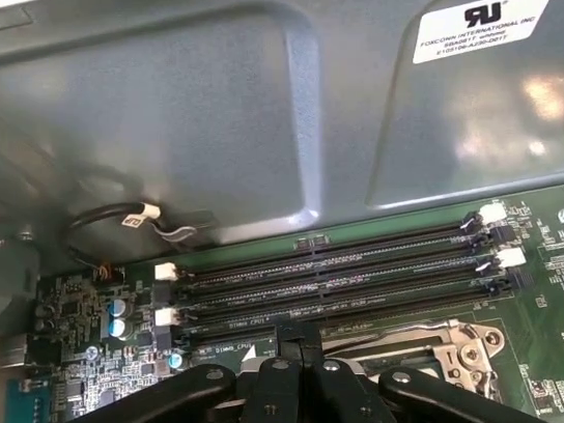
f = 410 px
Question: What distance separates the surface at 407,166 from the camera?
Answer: In this image, the depth of the surface at 407,166 is roughly 16 centimeters.

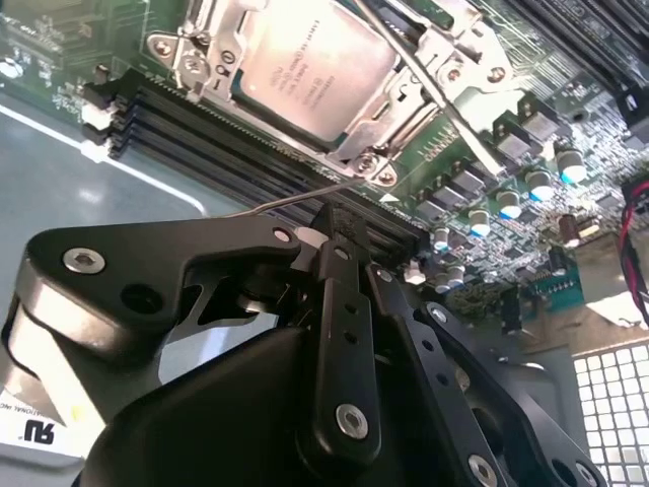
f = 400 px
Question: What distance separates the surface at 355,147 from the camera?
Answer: In this image, the depth of the surface at 355,147 is roughly 15 centimeters.

